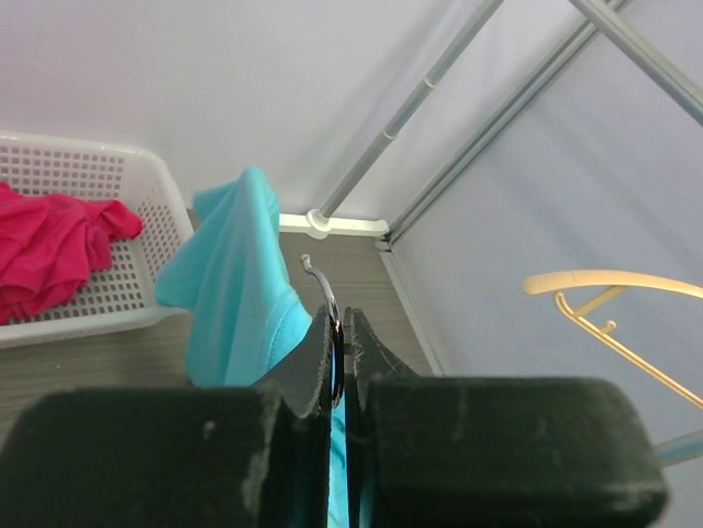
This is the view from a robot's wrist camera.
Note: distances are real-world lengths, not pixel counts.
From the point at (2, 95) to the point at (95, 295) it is 25 centimetres.
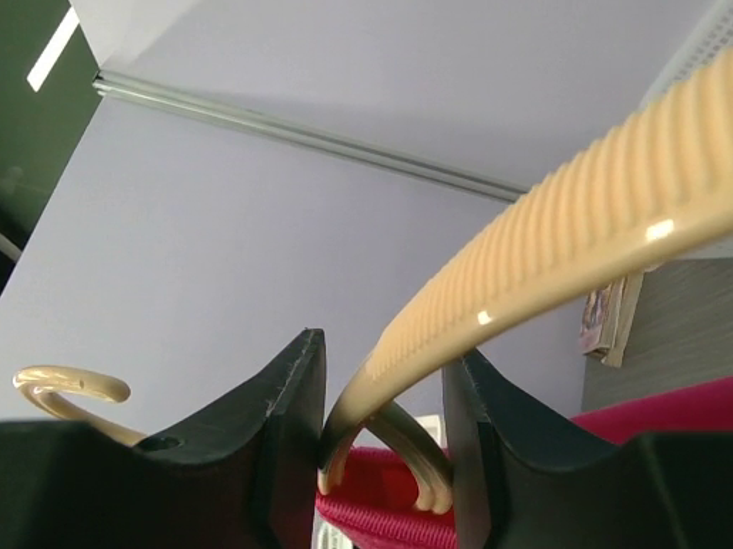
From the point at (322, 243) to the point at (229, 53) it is 33 centimetres.
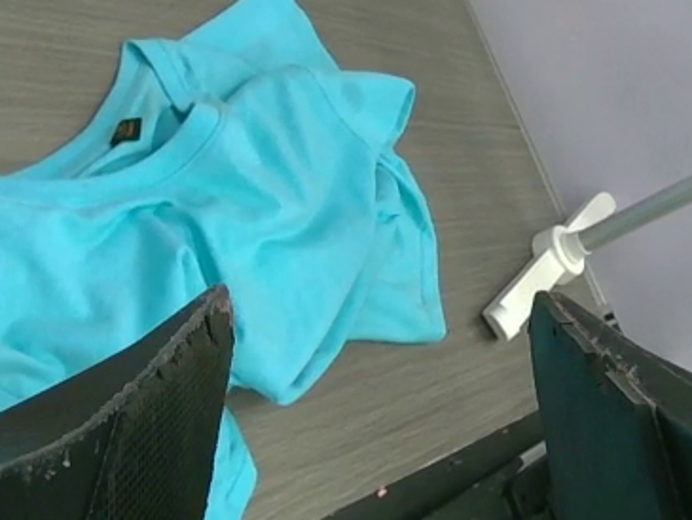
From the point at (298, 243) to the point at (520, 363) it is 29 centimetres.
